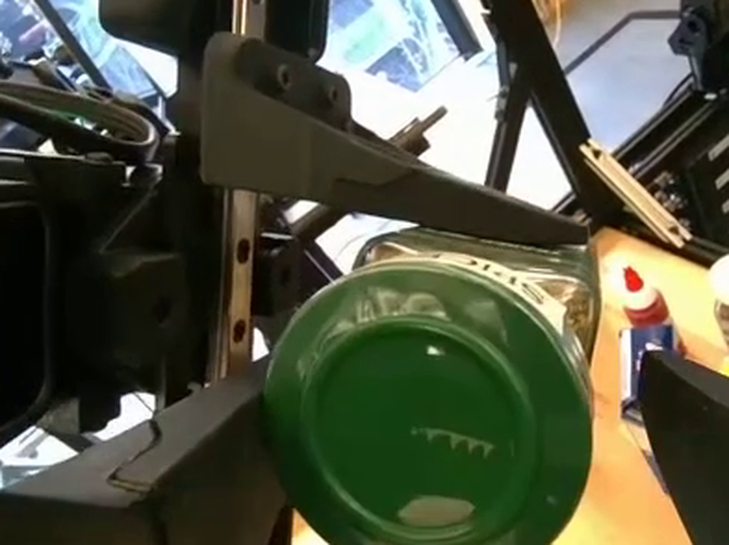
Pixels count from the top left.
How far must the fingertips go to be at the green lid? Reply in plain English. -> About 3.3 centimetres.
